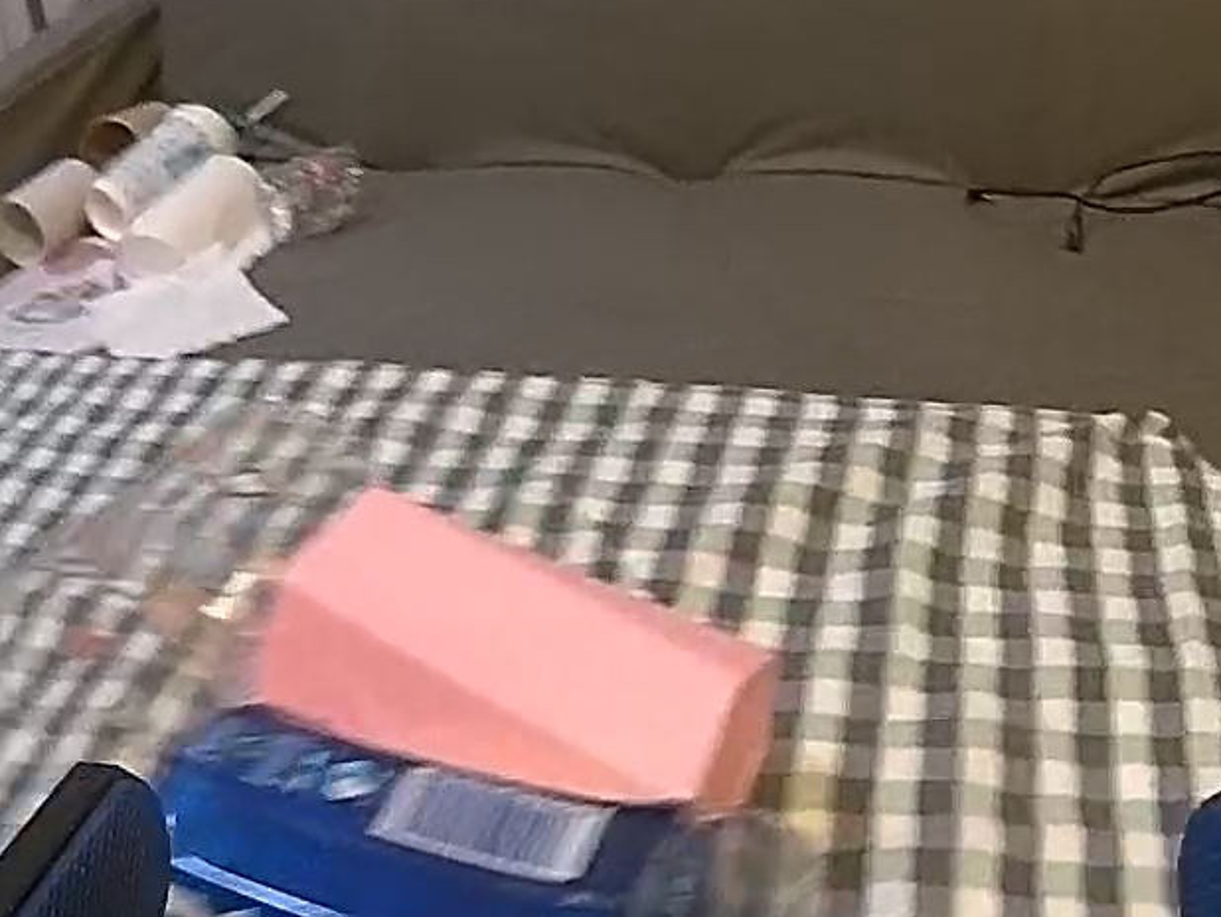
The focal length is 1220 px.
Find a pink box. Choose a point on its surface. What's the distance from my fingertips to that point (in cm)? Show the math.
Where the fingertips would meet: at (689, 763), depth ≈ 12.9 cm
Pink box: at (433, 639), depth ≈ 23.3 cm
Forward = object depth − fingertip depth = 23.3 − 12.9 = 10.4 cm
Right of the fingertips ≈ -4.9 cm
Down from the fingertips ≈ 0.5 cm
Straight-line distance = √(forward² + right² + down²) = √(10.4² + (-4.9)² + 0.5²) = 11.5 cm
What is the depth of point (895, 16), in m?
1.003
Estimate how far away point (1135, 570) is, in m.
0.321
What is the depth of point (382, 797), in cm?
18.6
